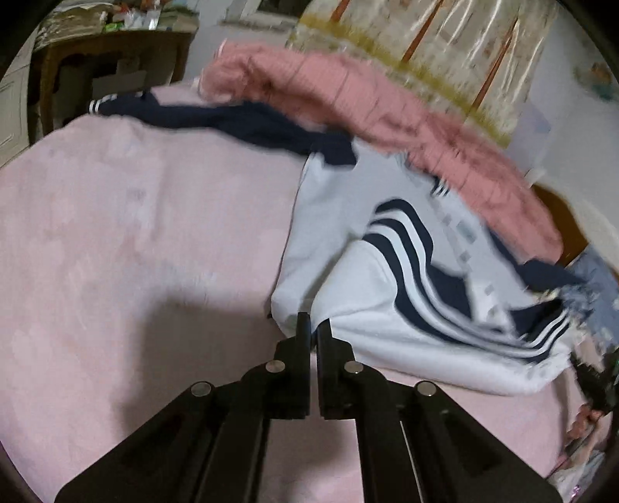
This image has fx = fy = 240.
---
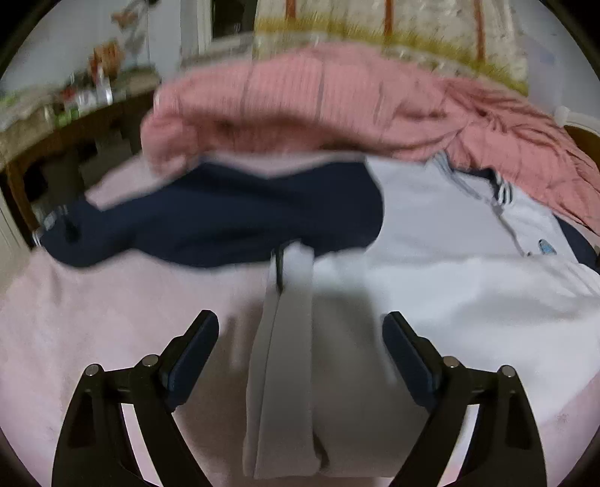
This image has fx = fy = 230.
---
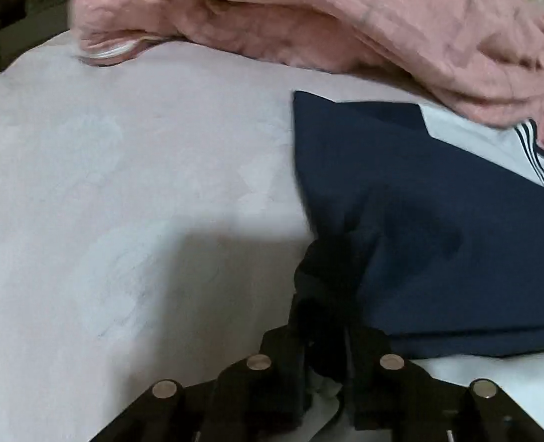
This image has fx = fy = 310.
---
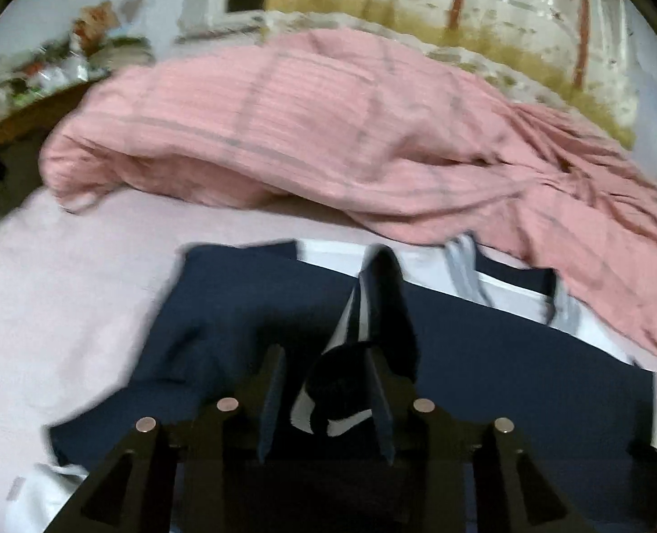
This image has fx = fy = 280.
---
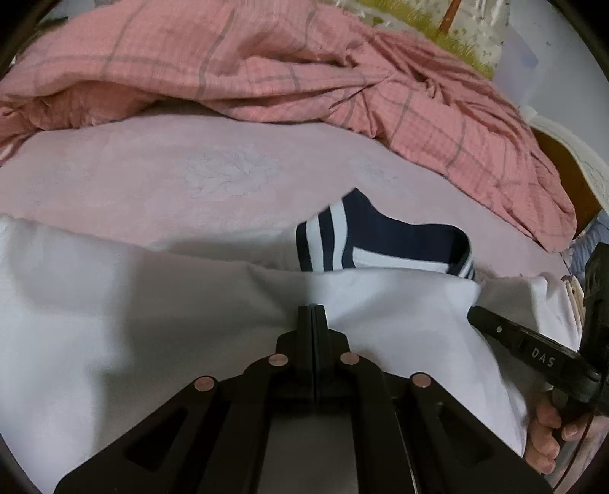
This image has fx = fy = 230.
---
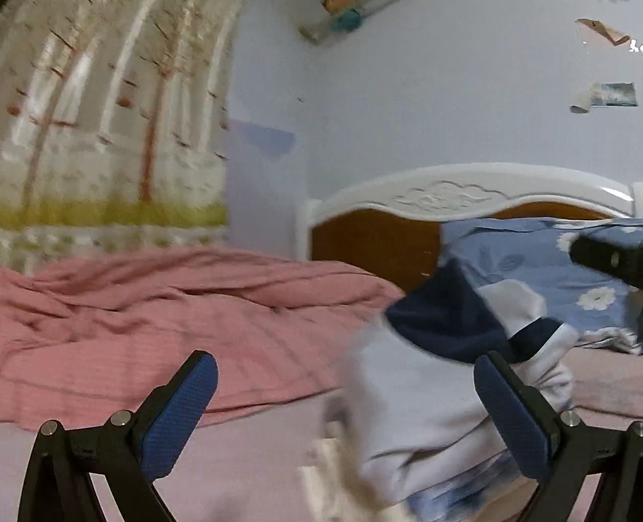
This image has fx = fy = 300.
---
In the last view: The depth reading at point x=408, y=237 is 40.2 in.
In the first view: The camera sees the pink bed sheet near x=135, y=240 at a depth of 5.7 in.
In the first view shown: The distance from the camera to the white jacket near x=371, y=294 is 6.5 in.
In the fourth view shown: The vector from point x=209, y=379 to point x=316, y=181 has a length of 7.3 in.
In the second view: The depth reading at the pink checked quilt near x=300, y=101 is 11.5 in.
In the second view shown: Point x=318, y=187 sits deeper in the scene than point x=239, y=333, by 4.4 in.
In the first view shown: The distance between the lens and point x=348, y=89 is 18.4 in.
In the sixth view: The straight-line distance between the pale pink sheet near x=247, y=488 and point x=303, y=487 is 2.6 in.
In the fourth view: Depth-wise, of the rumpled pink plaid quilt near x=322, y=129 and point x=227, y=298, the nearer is point x=227, y=298.
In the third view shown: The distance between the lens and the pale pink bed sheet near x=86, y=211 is 5.9 in.
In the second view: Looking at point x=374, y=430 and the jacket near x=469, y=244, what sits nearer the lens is point x=374, y=430.
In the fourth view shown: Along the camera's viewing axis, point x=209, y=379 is 5.6 in out.
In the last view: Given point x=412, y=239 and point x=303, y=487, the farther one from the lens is point x=412, y=239.
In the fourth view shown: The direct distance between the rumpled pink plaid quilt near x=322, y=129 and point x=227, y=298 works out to 6.6 in.
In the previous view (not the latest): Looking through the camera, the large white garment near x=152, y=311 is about 4.0 in away.
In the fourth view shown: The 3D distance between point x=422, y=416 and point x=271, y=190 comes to 10.8 in.
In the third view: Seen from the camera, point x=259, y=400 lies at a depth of 2.8 in.
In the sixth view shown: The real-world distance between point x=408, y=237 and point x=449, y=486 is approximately 35.7 in.
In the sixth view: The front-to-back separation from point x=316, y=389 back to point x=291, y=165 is 36.5 in.
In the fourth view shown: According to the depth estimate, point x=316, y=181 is 9.6 in from the camera.
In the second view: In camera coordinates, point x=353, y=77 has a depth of 11.8 in.
